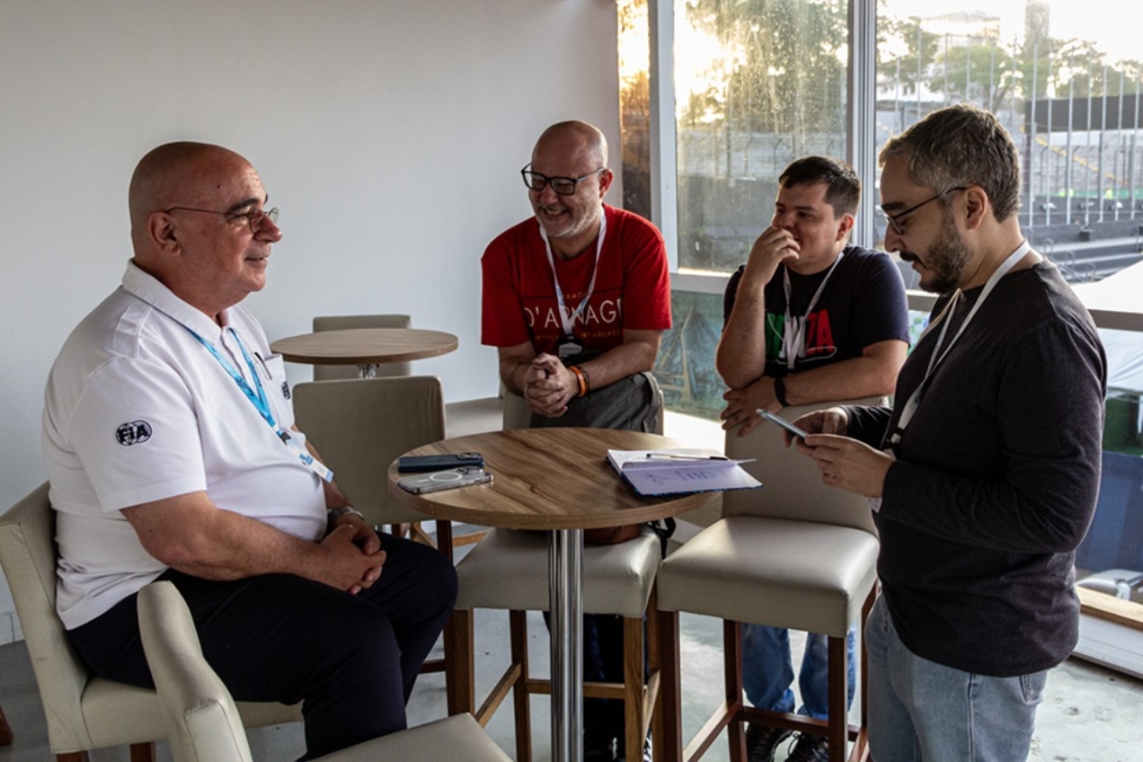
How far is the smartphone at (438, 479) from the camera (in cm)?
212.7
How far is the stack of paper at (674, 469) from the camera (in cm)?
211.9
